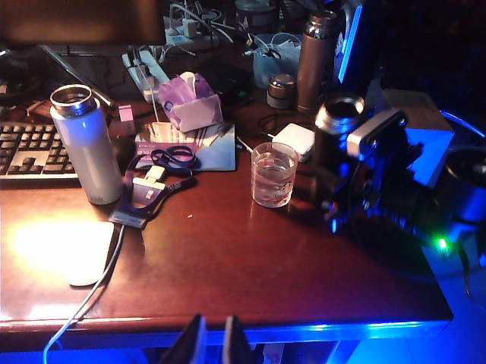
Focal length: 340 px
Prompt: Would a ruler show the cup at (273, 175) as wider than 4 cm? (yes/no)
Response: yes

Prompt: How long is the cup at (273, 175) in cm? Digits only.
Response: 11.8

Prompt: Which of the desk at (228, 265) and the thermos at (334, 148) is the camera farther from?
Response: desk

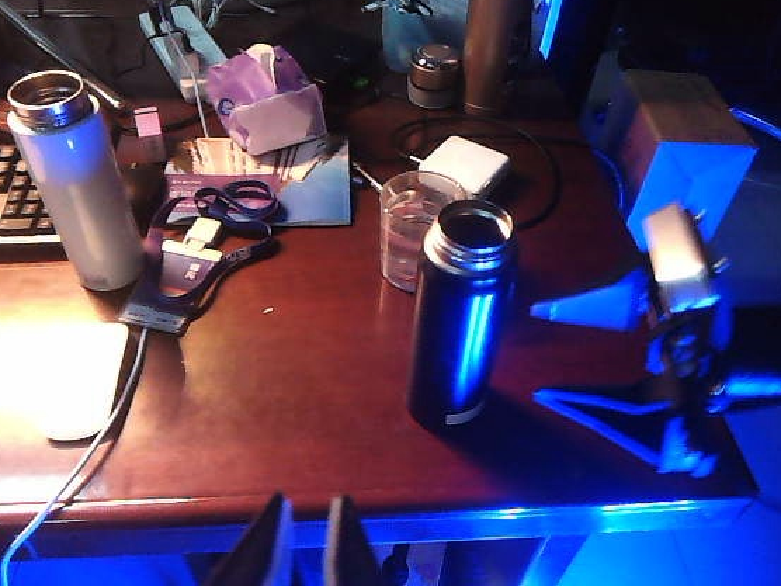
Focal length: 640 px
Prompt: Would a ruler show the thermos at (461, 312) as wider than 10 cm? (yes/no)
Response: no

Prompt: Which of the cup at (413, 229) and the thermos at (461, 312) is the camera farther from?
Response: cup

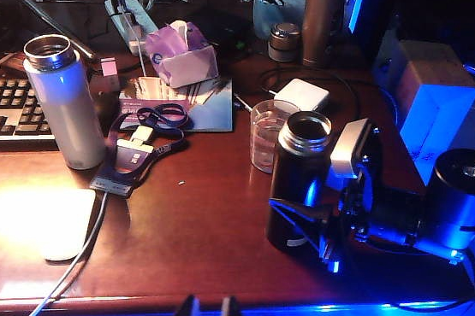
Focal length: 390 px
Prompt: Which of the white mouse at (66, 222) and the white charger at (300, 95) is the camera farther from?
Response: white charger

